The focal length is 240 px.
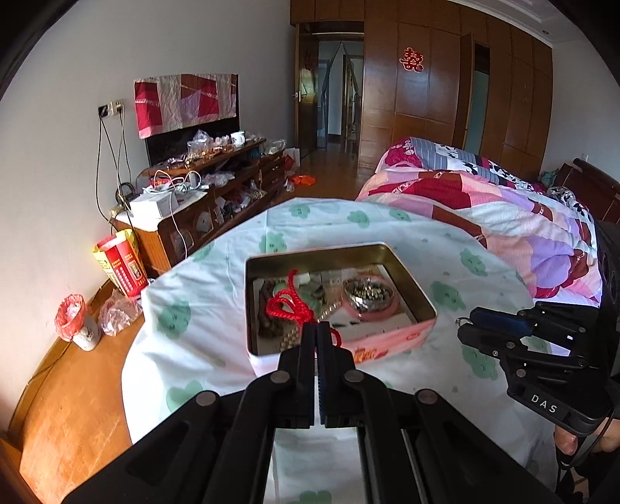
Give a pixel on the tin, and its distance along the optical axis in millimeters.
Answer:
(388, 340), 218 millimeters

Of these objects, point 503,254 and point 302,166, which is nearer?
point 503,254

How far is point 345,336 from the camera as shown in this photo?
10.37 inches

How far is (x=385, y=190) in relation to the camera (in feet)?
2.971

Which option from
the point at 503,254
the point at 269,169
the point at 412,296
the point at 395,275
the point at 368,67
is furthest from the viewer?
the point at 368,67

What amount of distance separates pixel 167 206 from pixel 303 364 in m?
1.090

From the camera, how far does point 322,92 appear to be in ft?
11.130

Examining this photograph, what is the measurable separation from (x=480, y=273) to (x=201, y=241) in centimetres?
130.3

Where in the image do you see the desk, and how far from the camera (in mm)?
[217, 272], 333 mm

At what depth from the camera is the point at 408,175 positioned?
90.1 cm

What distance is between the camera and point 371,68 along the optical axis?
2084 millimetres

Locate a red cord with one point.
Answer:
(288, 306)

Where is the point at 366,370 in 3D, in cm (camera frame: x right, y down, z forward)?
(5.6, 10.8, 22.8)

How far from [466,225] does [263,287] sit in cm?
57.5

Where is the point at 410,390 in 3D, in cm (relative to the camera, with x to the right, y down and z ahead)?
(10.1, 12.8, 20.7)

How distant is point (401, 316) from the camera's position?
0.928 feet

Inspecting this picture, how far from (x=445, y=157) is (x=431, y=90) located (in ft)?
6.109

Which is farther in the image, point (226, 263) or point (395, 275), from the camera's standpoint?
point (226, 263)

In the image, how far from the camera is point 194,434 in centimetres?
4.8

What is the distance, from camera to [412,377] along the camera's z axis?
21.9cm
